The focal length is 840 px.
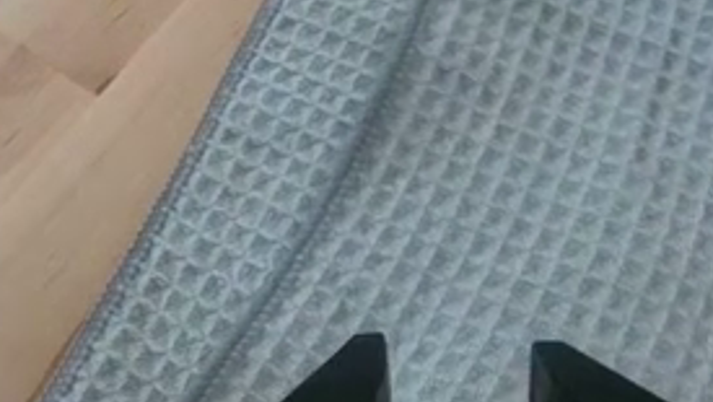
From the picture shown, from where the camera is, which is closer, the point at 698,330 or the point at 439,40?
the point at 698,330

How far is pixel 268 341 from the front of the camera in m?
0.195

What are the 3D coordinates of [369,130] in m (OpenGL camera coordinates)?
(0.003, 0.018, -0.214)

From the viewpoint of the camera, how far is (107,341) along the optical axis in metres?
0.197

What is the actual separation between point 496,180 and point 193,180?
76 millimetres

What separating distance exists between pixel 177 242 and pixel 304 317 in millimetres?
37

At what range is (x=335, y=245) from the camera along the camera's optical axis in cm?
20.3

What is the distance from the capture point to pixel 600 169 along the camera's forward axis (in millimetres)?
206

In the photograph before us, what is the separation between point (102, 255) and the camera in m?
0.206

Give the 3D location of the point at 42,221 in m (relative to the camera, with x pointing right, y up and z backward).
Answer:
(-0.078, -0.005, -0.210)

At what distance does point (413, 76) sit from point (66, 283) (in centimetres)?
10.1

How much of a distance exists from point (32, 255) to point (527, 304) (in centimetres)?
12.0

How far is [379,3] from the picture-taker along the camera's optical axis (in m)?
0.229

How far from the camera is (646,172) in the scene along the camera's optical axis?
205 mm

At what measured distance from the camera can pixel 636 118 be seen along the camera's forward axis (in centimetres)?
21.1

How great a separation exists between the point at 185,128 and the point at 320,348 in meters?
0.068

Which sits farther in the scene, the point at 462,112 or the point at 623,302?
the point at 462,112

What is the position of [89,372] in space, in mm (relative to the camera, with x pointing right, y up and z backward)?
(-62, -40, -195)

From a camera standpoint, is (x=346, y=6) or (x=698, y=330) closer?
(x=698, y=330)

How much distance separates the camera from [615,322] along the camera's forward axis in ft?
0.627

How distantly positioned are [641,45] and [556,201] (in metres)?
0.051
